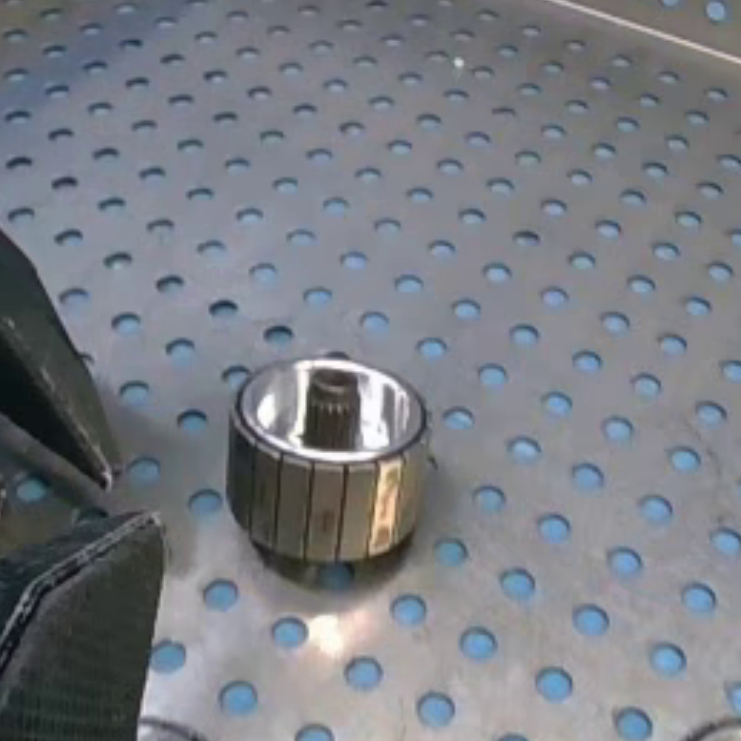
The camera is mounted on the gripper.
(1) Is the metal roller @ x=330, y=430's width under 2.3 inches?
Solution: yes
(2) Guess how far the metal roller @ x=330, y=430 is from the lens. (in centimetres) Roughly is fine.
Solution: about 20 centimetres
